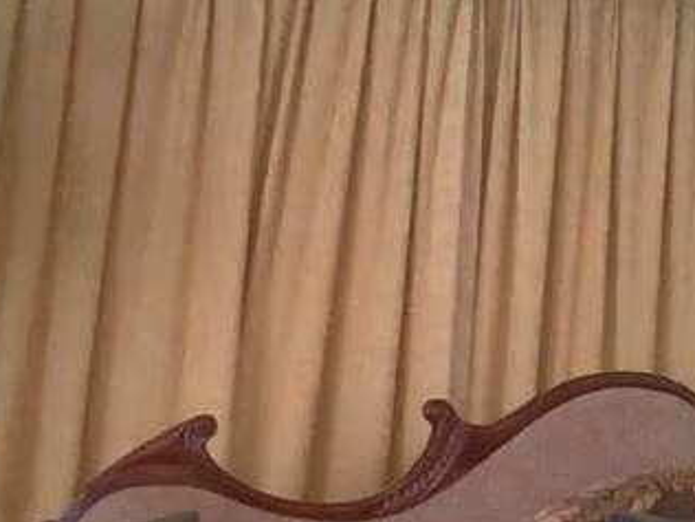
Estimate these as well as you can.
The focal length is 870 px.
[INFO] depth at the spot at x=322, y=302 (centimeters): 254.6
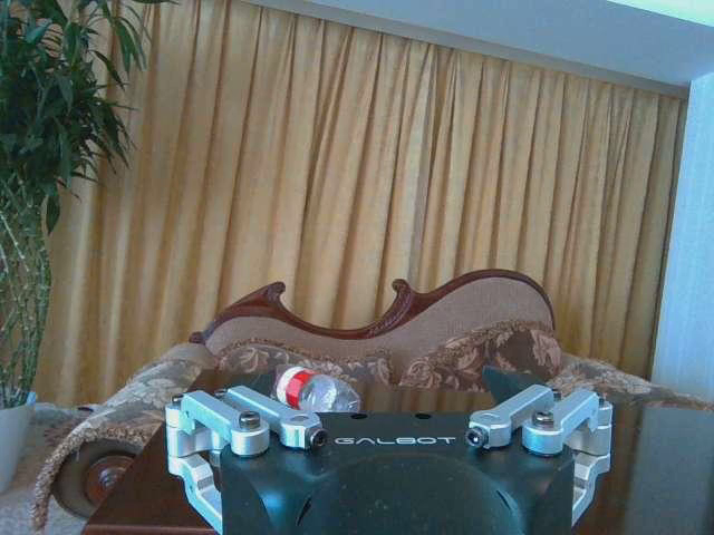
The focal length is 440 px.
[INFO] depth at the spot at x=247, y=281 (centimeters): 245.5
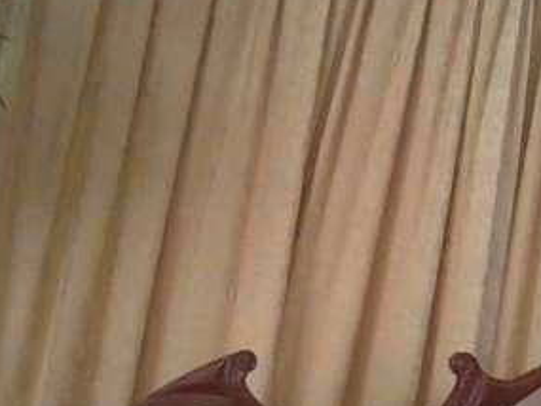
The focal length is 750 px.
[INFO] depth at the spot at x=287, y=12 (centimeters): 248.6
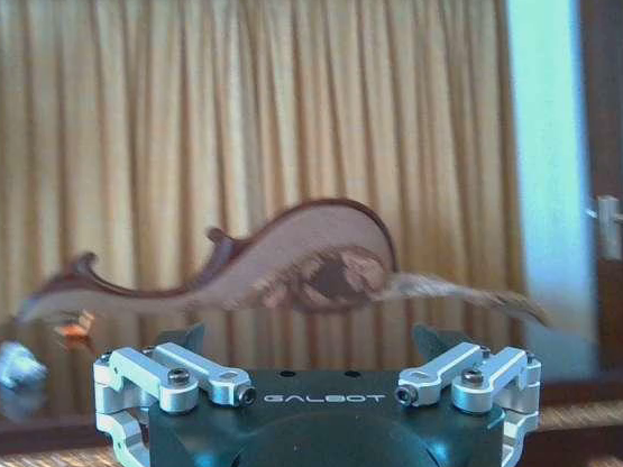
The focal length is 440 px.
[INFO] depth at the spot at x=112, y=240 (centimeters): 237.7
